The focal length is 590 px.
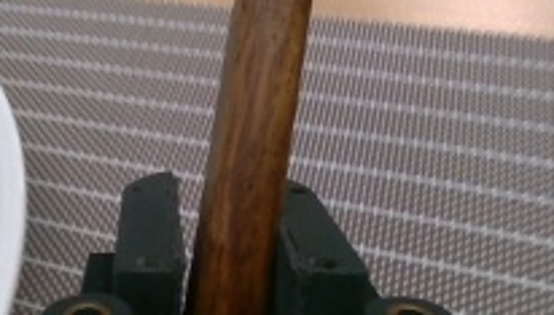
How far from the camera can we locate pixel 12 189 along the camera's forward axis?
0.129 m

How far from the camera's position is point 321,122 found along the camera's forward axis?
0.602ft

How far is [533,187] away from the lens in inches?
6.68

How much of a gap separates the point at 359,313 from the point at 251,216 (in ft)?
0.060

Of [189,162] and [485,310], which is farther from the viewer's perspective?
[189,162]

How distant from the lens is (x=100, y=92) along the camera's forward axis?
0.191 meters

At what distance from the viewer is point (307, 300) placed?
0.075 m

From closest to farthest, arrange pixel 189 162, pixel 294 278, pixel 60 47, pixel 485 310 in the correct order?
pixel 294 278, pixel 485 310, pixel 189 162, pixel 60 47

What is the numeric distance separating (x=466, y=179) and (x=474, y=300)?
35 mm

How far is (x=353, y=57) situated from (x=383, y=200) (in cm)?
5.4

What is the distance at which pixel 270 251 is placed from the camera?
81 millimetres

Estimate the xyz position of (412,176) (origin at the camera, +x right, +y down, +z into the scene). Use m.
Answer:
(0.036, 0.005, 0.171)

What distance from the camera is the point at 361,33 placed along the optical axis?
205 millimetres

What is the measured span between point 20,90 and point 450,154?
0.139 metres

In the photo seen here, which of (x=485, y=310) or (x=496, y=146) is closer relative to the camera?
(x=485, y=310)

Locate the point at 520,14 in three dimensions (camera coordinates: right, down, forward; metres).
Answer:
(0.076, -0.045, 0.209)

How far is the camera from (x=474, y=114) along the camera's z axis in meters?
0.184

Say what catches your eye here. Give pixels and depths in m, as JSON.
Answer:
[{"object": "wooden-handled utensil", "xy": [240, 203], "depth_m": 0.080}, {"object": "placemat", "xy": [431, 138], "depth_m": 0.179}]
